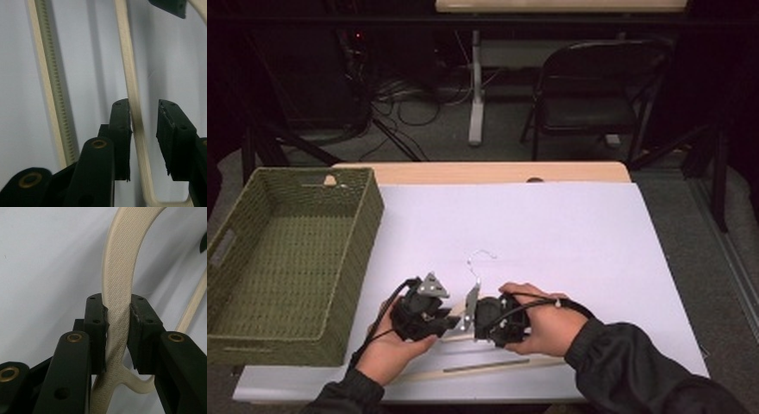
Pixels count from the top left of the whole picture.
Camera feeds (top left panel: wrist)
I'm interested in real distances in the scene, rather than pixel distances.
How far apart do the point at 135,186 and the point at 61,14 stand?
133 mm

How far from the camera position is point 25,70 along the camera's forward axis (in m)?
0.13

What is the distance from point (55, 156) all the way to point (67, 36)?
0.08m

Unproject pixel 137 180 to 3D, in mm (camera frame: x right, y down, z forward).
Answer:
(25, 56, 133)

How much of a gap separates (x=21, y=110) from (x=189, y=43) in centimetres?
13.2

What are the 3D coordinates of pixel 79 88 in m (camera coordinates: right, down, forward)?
(-0.016, -0.011, 0.135)

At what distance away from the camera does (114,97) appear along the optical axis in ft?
0.45

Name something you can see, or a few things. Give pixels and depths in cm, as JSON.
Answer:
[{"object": "ribbed strip", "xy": [50, 86], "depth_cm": 12.3}]

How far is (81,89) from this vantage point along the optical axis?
0.14m

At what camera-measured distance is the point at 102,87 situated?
0.14 meters

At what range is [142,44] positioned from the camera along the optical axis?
0.449 feet

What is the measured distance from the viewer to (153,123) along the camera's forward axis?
0.13m

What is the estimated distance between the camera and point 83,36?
0.440 ft

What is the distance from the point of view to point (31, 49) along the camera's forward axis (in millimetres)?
133

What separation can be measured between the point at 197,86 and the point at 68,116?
10.0 cm
